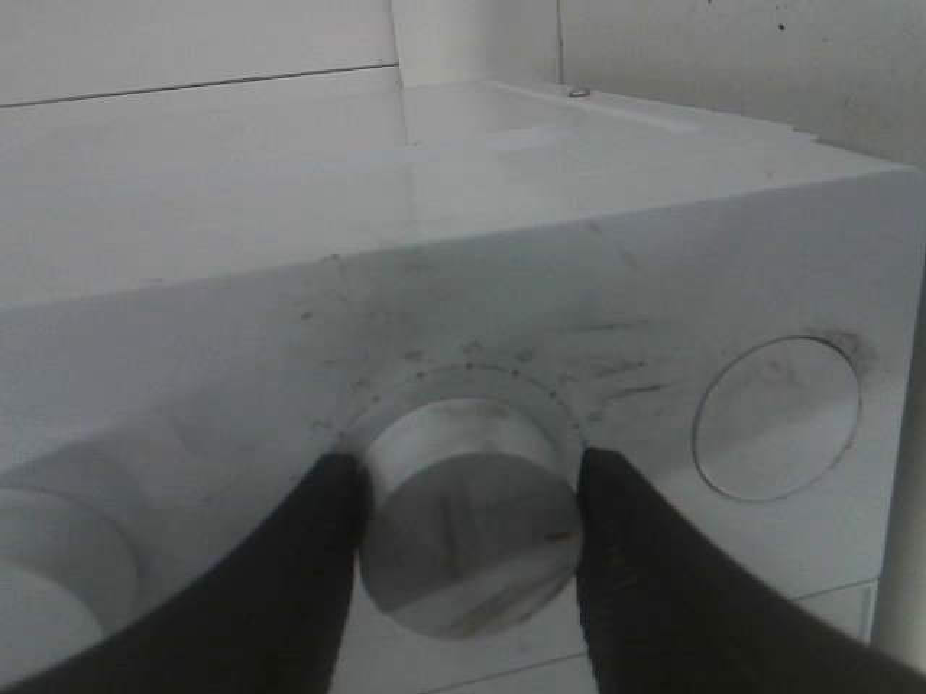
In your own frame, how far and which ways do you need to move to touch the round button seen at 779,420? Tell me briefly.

Should be 61mm right, 4mm up and 21mm forward.

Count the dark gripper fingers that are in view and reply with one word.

Two

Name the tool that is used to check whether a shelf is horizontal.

A spirit level

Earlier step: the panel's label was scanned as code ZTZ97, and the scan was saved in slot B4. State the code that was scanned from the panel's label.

The code scanned from the label was ZTZ97.

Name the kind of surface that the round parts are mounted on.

A white appliance-like front panel

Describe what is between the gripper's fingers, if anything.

A round, pale knob with a small red mark is between the fingers.

